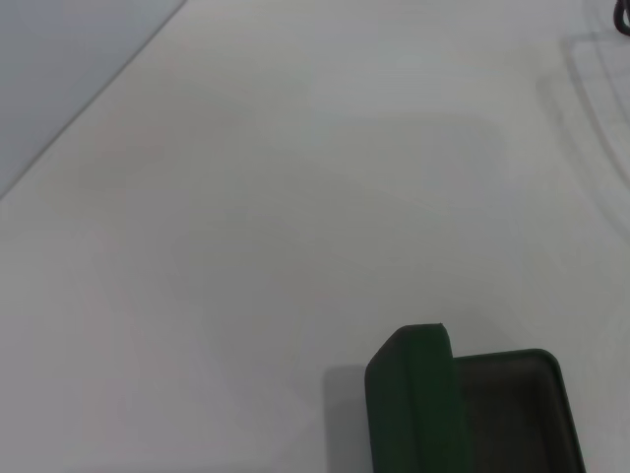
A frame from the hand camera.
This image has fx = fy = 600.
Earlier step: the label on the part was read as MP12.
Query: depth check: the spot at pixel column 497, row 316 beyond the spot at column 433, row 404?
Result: Yes.
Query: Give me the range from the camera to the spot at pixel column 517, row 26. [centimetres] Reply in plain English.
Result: The depth is 34.2 centimetres.
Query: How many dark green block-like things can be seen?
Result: Just one
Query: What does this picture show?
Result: A mostly bare pale surface with a dark green block-like shape beside a black tray-like shape at the bottom, and part of a clear object at the right edge.
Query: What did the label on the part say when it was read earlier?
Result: The label said MP12.
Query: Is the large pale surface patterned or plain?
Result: Plain, with no pattern
